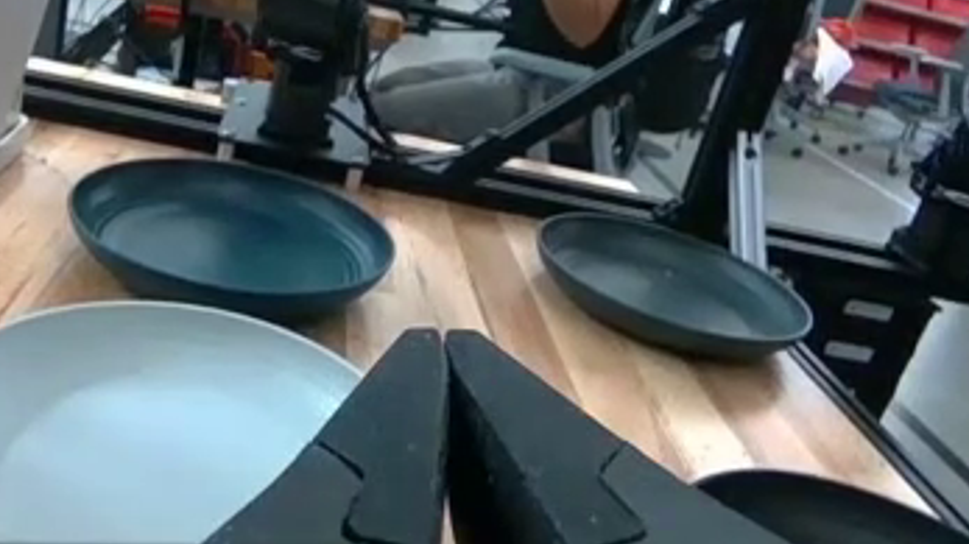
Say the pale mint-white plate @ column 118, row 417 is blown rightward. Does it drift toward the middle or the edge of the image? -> the middle
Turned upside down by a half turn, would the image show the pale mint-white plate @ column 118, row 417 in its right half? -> yes
